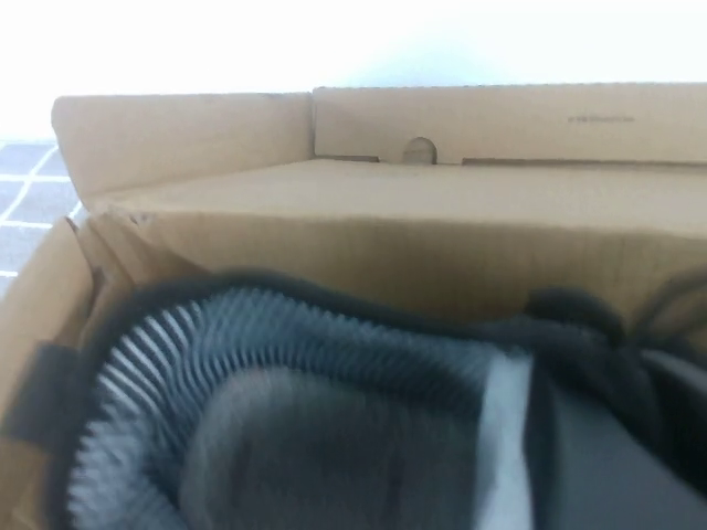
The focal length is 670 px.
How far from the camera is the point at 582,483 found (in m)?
0.075

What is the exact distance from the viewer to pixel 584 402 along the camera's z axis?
0.095 meters

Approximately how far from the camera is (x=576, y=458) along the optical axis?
81 millimetres

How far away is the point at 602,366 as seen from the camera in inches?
4.40

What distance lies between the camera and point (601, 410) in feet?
0.308
